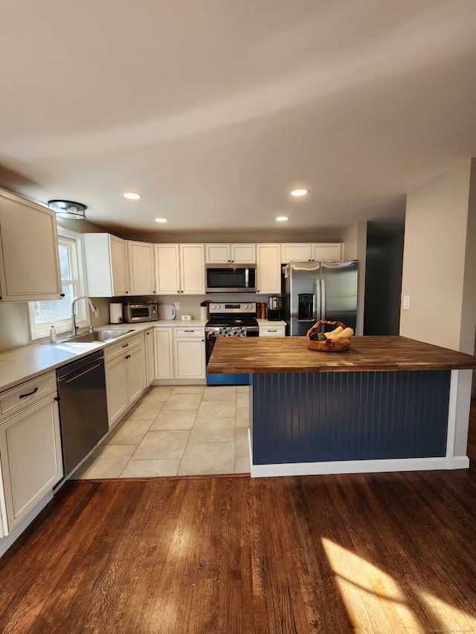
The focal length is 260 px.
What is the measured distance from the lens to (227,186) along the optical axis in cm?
232

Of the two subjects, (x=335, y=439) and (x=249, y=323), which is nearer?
(x=335, y=439)

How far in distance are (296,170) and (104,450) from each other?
290cm

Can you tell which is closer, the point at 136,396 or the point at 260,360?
the point at 260,360

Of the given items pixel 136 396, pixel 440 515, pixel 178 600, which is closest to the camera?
pixel 178 600

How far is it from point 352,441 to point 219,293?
2.95 metres

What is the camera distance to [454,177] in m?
2.07

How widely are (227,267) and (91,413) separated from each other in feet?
8.55

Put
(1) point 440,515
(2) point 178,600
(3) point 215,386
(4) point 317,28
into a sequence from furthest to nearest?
(3) point 215,386, (1) point 440,515, (2) point 178,600, (4) point 317,28

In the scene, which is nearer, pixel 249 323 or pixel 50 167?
pixel 50 167

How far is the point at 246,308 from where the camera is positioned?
4270 millimetres

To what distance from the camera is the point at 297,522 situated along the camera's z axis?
5.15 feet

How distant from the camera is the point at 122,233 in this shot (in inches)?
166

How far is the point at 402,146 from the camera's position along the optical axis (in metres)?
1.73

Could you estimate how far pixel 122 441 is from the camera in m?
2.50

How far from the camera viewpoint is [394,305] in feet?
16.4

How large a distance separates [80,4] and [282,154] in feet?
4.06

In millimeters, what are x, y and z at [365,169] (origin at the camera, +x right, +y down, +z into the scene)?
(1011, -1167, 2066)

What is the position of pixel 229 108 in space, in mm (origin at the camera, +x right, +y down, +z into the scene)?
(-43, -1059, 1321)

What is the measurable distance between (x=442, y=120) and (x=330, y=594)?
2.49 meters

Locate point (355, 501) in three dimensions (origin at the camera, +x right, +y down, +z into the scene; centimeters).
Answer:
(78, 122, 172)

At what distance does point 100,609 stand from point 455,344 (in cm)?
278

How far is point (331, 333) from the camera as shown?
2057 millimetres
